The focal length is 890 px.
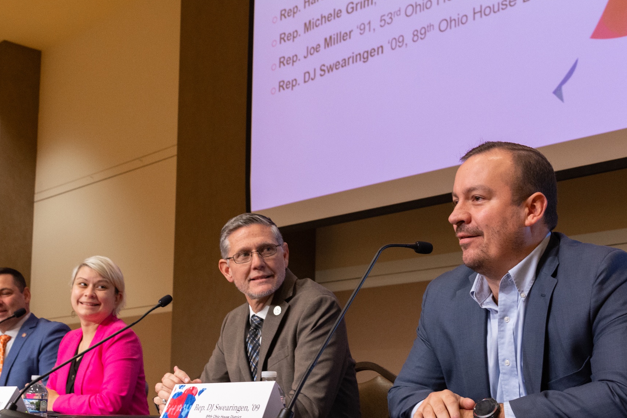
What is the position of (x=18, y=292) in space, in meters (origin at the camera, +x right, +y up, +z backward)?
(-1.00, -0.29, -3.04)

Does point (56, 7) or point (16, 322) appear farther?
point (56, 7)

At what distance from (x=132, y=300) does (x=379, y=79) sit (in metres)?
2.38

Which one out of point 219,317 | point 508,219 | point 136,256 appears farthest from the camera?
point 136,256

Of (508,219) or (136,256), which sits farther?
(136,256)

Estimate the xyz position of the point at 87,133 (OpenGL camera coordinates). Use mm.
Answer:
(-1343, 444, -5408)

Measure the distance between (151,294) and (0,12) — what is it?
1976 mm

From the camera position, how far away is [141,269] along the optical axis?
4825 mm

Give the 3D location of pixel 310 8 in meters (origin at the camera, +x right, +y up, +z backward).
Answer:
(-0.01, 0.73, -3.36)

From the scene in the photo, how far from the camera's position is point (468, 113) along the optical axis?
2.73m

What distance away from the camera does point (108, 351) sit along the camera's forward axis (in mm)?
2472

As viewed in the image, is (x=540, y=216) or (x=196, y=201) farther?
(x=196, y=201)

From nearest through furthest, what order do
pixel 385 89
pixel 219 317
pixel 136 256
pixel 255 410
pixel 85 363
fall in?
pixel 255 410, pixel 85 363, pixel 385 89, pixel 219 317, pixel 136 256

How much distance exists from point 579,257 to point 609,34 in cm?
114

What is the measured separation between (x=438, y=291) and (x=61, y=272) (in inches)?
160

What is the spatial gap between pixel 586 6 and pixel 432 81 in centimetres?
55

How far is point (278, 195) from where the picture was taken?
3.36 m

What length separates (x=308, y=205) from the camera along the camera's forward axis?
3238 mm

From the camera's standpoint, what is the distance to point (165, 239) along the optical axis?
4.69 metres

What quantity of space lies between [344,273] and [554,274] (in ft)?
6.87

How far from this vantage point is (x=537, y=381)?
4.69 feet

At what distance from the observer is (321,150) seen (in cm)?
320

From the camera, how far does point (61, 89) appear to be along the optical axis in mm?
5721
